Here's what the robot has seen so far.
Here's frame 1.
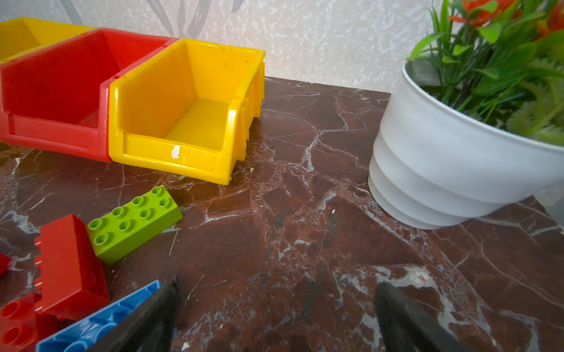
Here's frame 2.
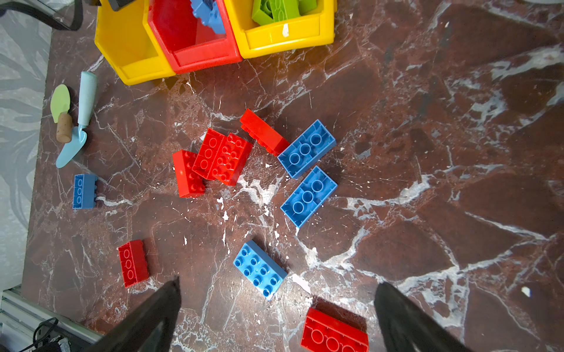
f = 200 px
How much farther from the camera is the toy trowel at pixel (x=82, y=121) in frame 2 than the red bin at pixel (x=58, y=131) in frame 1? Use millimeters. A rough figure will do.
227

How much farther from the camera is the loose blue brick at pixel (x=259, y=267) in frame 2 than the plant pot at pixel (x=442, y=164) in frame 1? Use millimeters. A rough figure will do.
107

